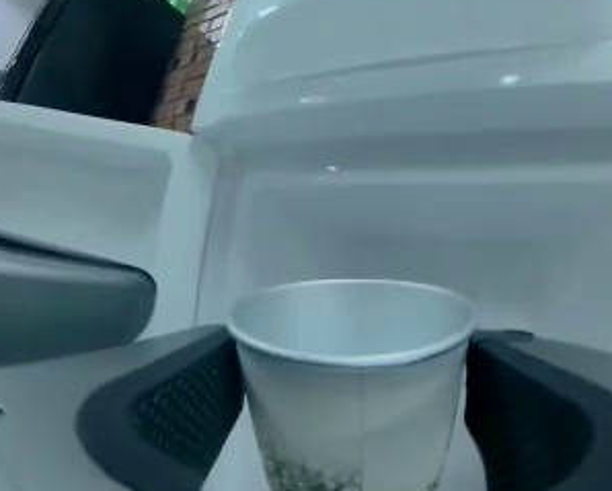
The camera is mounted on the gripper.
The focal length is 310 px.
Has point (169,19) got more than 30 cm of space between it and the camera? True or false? true
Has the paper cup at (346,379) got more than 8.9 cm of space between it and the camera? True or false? false
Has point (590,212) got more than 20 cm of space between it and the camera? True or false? false
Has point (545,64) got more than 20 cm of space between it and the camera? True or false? false
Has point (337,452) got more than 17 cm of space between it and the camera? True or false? false
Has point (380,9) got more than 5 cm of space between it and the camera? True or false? true
